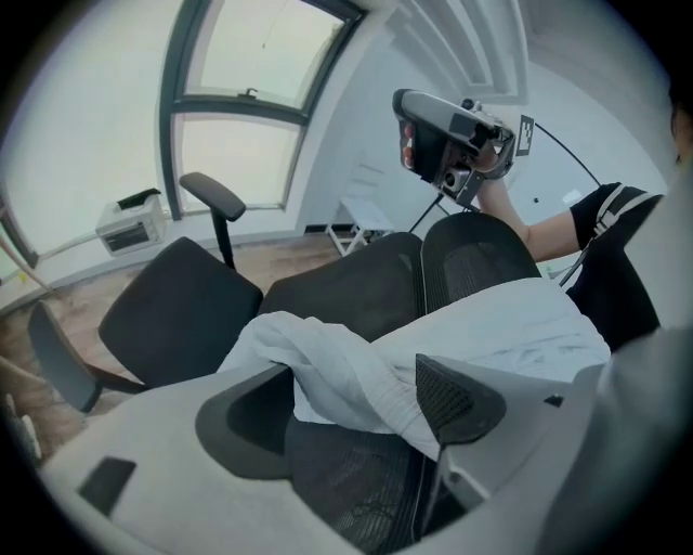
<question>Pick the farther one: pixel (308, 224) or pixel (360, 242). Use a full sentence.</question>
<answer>Between pixel (308, 224) and pixel (360, 242), the object deeper in the scene is pixel (360, 242).</answer>
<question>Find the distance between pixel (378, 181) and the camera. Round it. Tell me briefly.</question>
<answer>The distance from the camera to pixel (378, 181) is 137 cm.</answer>
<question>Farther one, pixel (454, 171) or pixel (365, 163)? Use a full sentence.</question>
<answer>In this photo, of pixel (454, 171) and pixel (365, 163), the more distant one is pixel (365, 163).</answer>
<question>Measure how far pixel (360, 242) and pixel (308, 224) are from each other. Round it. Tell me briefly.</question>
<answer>Pixel (360, 242) and pixel (308, 224) are 55 cm apart.</answer>
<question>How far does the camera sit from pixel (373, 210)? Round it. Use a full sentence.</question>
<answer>Seen from the camera, pixel (373, 210) lies at a depth of 139 cm.</answer>
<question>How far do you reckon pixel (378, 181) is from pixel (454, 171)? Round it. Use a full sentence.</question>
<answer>In the real scene, pixel (378, 181) and pixel (454, 171) are separated by 143 cm, point to point.</answer>
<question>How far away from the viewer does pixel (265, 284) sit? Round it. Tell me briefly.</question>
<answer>The scene depth at pixel (265, 284) is 104 cm.</answer>
